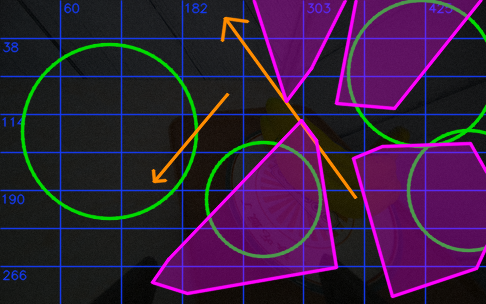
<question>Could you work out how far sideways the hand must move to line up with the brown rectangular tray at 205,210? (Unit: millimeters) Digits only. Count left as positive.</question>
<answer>38</answer>
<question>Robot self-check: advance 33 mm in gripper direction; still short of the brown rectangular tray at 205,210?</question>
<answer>yep</answer>
